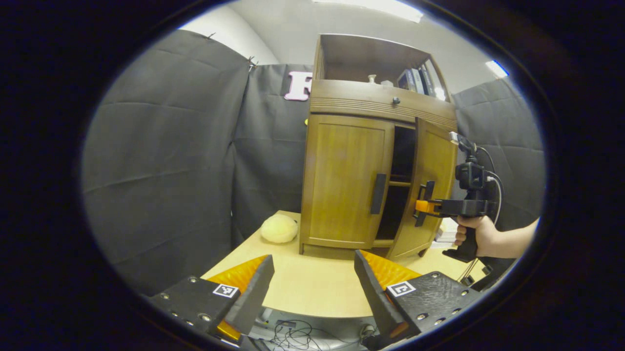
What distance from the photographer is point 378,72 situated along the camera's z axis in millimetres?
716

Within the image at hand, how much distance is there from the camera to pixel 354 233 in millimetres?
564

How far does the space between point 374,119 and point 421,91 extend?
0.344 metres

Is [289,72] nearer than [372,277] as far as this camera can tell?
No

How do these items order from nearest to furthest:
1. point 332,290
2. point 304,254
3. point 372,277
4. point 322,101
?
point 372,277 < point 332,290 < point 322,101 < point 304,254

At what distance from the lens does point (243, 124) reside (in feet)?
3.345

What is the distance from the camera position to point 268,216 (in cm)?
112.2

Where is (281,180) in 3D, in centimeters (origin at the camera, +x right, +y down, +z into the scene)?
(-21.2, 3.2, 109.5)

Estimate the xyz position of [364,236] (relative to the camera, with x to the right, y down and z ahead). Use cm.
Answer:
(21.3, 27.1, 55.8)

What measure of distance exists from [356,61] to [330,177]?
85.7 cm

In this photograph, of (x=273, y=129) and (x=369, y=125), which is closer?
(x=369, y=125)

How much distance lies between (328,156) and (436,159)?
0.377 meters

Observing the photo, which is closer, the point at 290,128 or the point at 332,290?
the point at 332,290

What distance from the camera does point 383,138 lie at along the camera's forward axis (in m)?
0.488

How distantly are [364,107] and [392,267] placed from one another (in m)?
0.540

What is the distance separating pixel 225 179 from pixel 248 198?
0.240 meters

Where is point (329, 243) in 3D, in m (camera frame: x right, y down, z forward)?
(0.072, 0.313, 0.581)

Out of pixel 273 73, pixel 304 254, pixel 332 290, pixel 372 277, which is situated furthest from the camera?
pixel 273 73

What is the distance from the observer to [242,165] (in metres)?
1.048

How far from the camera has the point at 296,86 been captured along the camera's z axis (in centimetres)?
102.8

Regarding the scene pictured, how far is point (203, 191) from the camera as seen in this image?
756 mm

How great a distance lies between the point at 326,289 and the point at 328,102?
0.736 metres

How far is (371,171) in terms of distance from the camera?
513mm
